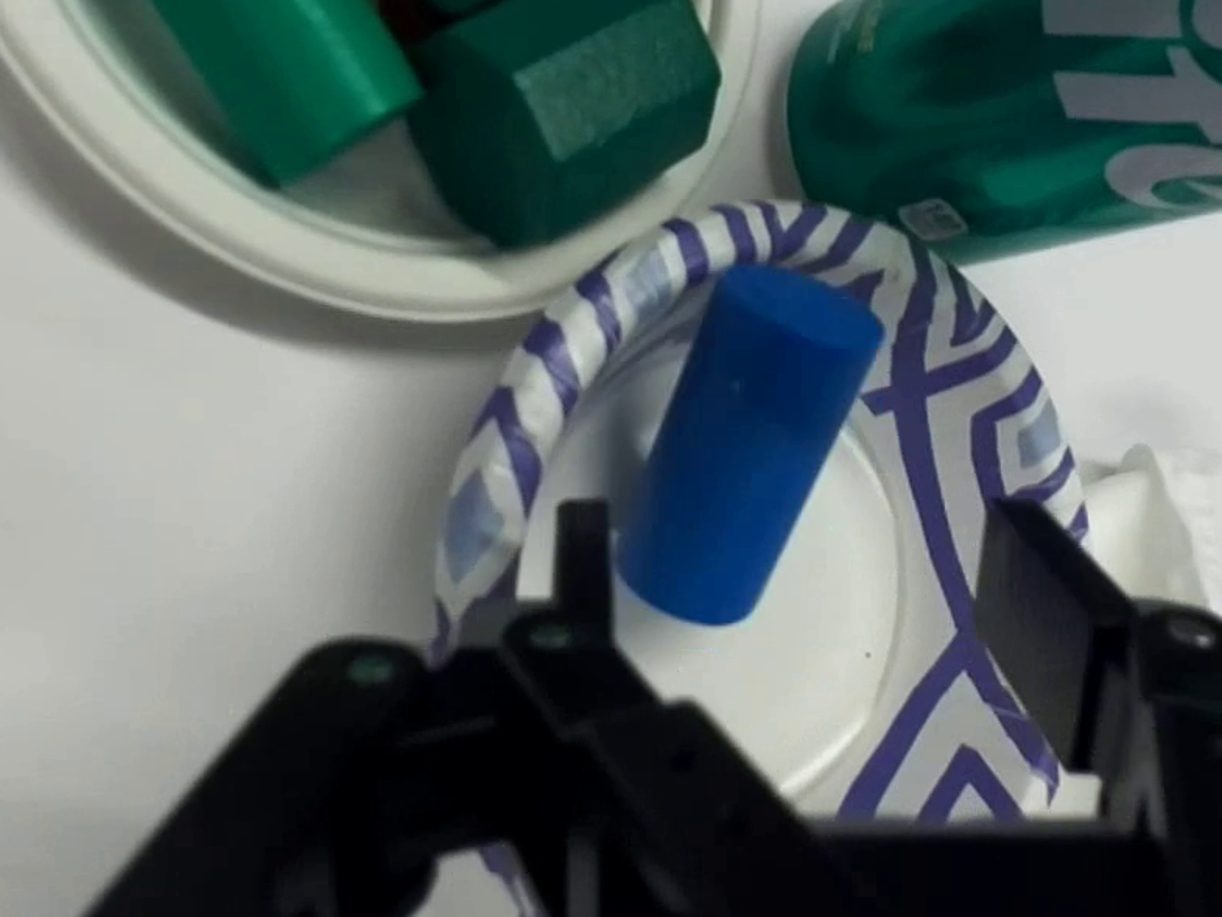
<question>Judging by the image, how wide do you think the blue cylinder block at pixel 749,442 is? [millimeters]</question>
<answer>roughly 29 mm</answer>
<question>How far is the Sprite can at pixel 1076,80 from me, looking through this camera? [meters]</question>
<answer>roughly 0.190 m</answer>
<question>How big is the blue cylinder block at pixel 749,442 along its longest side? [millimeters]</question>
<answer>roughly 65 mm</answer>
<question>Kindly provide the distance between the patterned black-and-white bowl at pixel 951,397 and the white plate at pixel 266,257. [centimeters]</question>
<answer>roughly 14.2 cm</answer>
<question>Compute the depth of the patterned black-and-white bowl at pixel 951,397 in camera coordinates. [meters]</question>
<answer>roughly 0.241 m</answer>
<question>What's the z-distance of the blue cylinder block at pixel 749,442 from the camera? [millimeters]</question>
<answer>roughly 192 mm</answer>
